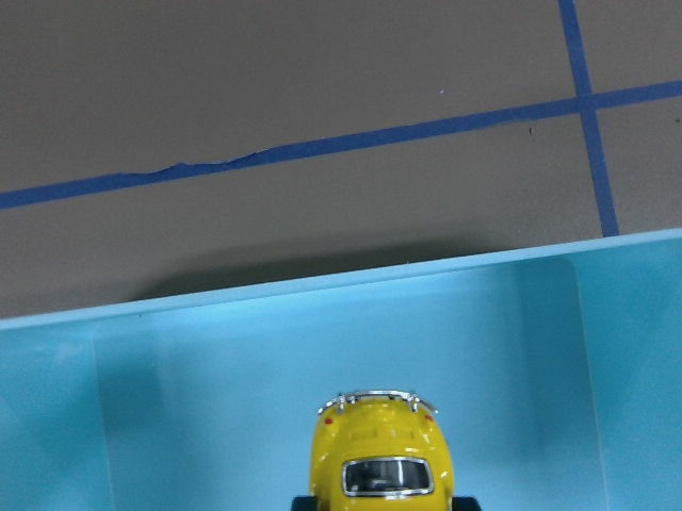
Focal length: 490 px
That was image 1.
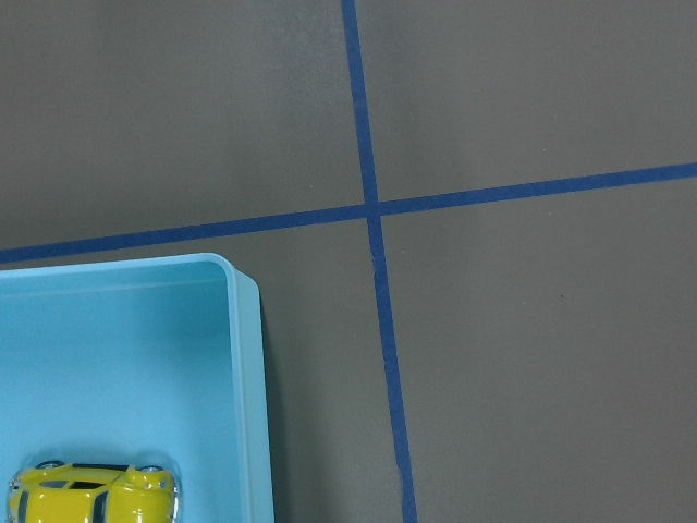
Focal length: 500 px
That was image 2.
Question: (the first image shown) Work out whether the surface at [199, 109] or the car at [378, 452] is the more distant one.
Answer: It would be the surface at [199, 109].

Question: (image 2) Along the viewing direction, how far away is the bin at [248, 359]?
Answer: The camera is 0.294 m from the bin at [248, 359].

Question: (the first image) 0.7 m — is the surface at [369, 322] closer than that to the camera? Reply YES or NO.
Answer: YES

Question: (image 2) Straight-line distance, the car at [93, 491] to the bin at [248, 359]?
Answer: 0.151 m

